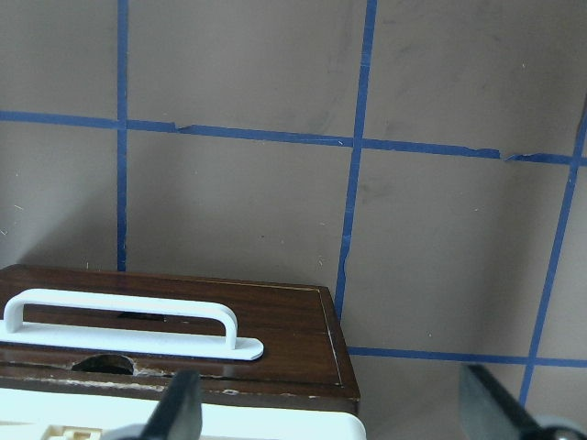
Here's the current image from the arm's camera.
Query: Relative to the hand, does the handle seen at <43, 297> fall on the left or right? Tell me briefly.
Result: Left, judging by the image.
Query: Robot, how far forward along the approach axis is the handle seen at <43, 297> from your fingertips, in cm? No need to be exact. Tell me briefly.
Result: Roughly 14 cm.
